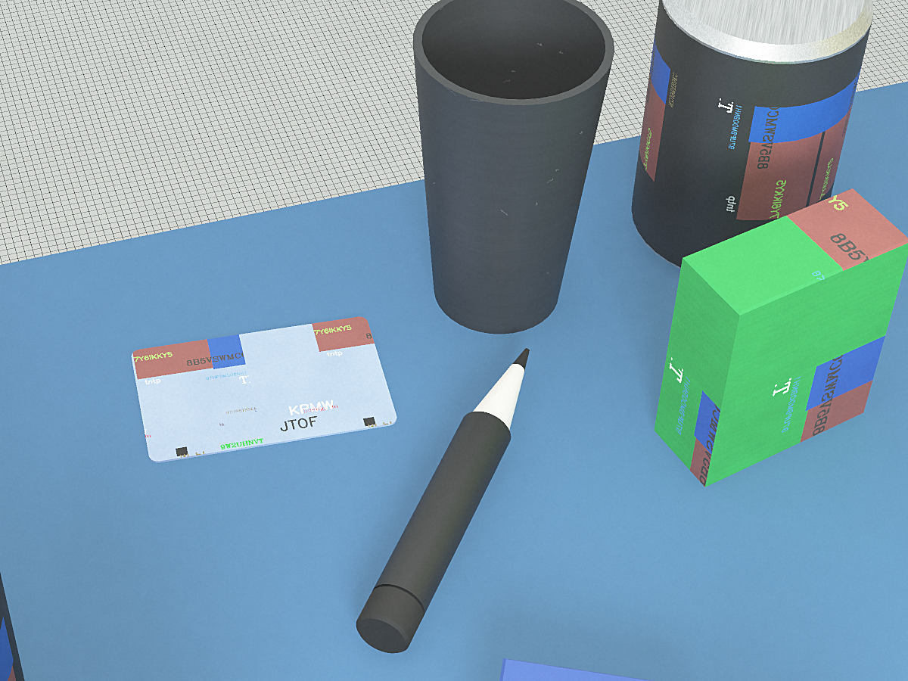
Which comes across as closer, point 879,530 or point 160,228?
point 879,530

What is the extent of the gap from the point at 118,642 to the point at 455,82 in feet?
0.736

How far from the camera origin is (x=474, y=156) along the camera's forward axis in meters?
0.612

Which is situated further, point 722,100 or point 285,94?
point 285,94

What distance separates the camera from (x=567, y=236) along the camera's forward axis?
2.154 feet

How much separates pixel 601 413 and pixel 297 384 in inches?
4.22

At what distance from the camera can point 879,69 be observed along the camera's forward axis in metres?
2.114

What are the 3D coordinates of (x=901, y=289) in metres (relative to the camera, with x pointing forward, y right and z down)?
(0.703, 0.169, -0.019)

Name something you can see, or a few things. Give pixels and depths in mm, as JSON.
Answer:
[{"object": "cup", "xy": [506, 149], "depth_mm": 607}, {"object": "can", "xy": [743, 115], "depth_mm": 642}]

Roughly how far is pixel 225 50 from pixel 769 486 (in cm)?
155.6

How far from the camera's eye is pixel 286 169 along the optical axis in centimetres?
195.6

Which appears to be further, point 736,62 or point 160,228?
point 160,228

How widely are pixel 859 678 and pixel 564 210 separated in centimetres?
18.4

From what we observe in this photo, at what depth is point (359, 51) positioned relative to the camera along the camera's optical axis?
2.104 metres

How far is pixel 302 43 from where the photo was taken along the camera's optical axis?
2.111 metres

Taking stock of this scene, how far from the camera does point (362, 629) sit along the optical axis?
574 mm

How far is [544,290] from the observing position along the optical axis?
669 mm

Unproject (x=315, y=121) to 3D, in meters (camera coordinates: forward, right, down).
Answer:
(2.014, -0.149, -0.237)
